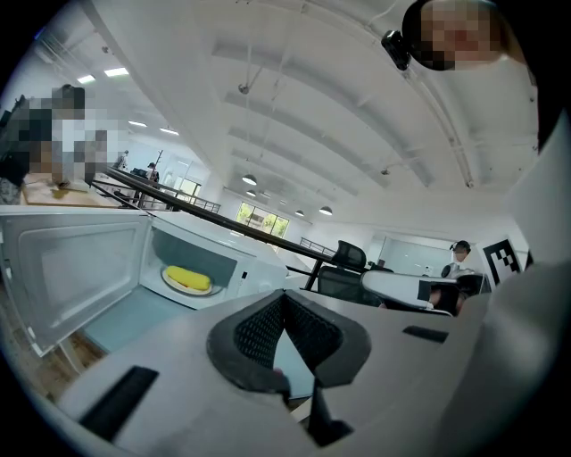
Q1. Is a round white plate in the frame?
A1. Yes.

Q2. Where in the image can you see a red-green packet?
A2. No red-green packet in view.

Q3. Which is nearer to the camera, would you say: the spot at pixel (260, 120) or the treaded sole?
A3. Not in the image.

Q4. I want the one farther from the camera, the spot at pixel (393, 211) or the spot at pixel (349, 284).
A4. The spot at pixel (393, 211).

